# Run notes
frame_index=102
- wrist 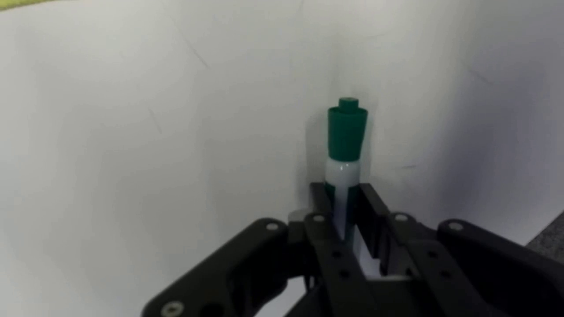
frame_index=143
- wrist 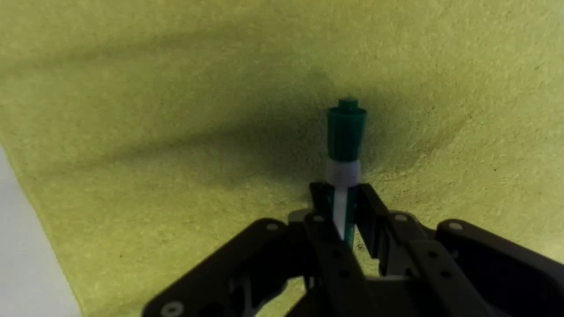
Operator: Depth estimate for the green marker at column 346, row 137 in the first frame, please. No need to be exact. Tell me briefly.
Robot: 154mm or so.
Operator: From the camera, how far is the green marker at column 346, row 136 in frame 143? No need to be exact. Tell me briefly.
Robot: Close to 153mm.
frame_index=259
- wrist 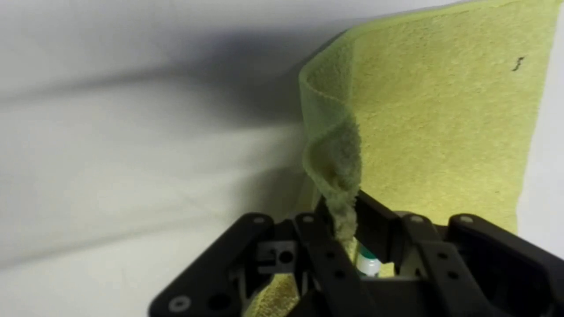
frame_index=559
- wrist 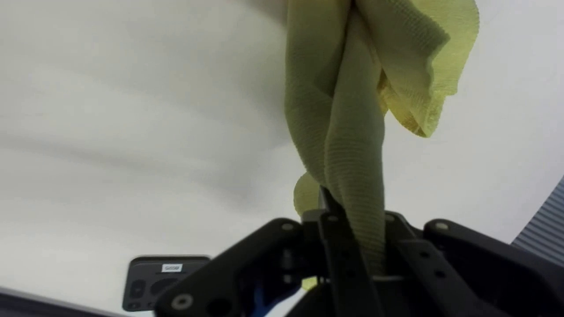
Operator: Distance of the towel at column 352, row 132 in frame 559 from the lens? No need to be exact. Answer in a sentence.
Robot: The camera is 138mm from the towel at column 352, row 132 in frame 559.
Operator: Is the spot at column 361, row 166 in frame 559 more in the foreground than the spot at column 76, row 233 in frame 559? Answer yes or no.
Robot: yes
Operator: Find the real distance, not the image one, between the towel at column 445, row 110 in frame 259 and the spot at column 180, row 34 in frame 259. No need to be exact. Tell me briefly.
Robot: Somewhere around 177mm.
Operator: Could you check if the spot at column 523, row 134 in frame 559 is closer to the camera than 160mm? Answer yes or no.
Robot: no
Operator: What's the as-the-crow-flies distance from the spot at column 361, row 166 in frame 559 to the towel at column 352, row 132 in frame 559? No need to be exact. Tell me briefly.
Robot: Estimated: 16mm.
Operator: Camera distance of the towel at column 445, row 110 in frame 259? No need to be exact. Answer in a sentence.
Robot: It's about 224mm away.
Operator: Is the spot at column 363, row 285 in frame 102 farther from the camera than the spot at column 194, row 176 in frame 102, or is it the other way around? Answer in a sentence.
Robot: The spot at column 194, row 176 in frame 102, it's more distant.
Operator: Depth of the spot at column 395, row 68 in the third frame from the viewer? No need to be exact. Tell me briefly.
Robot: Somewhere near 202mm.
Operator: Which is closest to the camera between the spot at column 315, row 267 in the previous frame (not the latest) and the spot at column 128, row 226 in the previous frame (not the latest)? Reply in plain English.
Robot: The spot at column 315, row 267 in the previous frame (not the latest).
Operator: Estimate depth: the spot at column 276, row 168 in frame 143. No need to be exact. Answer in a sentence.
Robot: I'd say 179mm.
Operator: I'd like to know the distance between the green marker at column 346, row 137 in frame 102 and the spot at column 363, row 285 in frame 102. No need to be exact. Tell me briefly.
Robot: 83mm
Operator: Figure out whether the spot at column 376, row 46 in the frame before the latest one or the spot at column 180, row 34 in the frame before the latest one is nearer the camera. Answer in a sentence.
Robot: It looks like the spot at column 180, row 34 in the frame before the latest one is nearer.
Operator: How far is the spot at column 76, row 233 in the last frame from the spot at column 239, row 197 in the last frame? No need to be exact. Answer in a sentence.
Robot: My estimate is 146mm.
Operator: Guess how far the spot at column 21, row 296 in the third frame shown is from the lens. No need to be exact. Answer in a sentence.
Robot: It's 190mm away.
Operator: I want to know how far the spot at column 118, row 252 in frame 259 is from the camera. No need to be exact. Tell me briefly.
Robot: Looks like 197mm.
